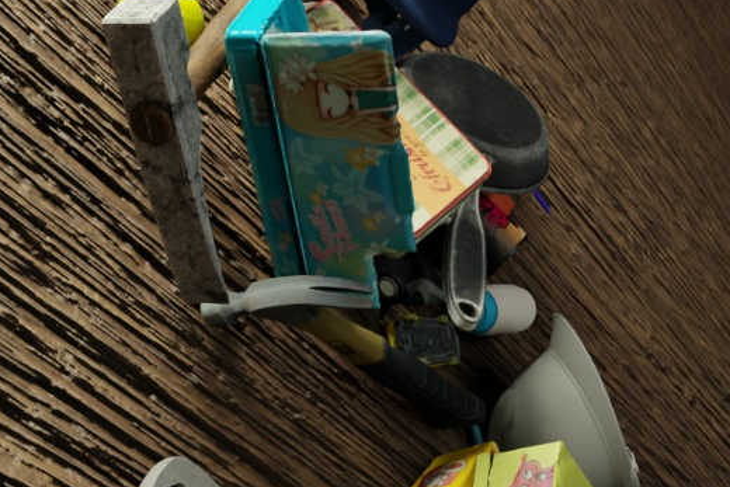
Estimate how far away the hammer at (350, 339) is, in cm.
102.8
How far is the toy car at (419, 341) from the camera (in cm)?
116.6
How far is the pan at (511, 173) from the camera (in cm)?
114.9
